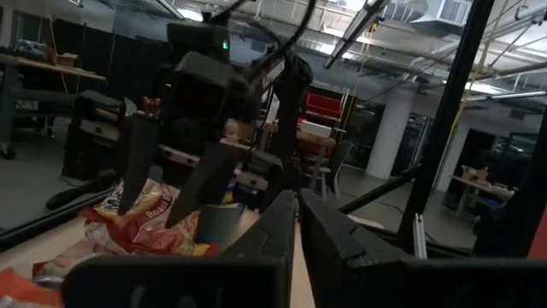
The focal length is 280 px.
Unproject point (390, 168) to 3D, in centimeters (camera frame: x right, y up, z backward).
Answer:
(186.3, -19.8, -448.8)

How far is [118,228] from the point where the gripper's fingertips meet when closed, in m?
0.23

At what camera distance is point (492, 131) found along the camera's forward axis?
4122 mm

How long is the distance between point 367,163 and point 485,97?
1.99 meters

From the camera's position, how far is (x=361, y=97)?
4.47m

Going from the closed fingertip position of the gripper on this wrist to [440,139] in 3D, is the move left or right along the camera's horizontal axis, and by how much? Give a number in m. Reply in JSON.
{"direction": "right", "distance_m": 0.378}

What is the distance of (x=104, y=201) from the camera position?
292mm

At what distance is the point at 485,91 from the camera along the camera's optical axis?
403.8cm

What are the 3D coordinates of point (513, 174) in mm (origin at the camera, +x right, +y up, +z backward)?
(3309, -253, -3809)

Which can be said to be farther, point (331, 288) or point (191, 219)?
point (191, 219)

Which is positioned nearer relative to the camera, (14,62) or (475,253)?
(475,253)

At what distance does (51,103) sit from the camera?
285.4cm

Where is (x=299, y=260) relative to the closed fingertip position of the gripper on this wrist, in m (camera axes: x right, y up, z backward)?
(0.040, -0.199, -0.471)

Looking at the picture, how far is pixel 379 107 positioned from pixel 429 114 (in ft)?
2.65

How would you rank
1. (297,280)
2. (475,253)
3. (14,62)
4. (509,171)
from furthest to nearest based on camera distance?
(509,171) > (14,62) > (475,253) > (297,280)

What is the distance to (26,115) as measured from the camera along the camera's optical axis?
8.666ft

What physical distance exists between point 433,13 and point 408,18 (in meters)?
0.26

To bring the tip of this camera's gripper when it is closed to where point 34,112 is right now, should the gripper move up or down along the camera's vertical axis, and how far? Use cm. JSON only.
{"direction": "up", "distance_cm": 45.6}

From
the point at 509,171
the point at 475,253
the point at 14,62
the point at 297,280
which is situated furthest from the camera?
the point at 509,171

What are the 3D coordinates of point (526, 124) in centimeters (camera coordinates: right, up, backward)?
(372.5, 47.8, -405.7)

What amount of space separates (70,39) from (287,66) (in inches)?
162.52

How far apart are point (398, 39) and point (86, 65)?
13.389 feet

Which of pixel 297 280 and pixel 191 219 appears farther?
pixel 297 280

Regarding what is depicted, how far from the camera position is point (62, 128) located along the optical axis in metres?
3.36

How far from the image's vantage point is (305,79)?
56.8cm

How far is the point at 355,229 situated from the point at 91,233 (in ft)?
0.97

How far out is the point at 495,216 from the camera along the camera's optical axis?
654 mm
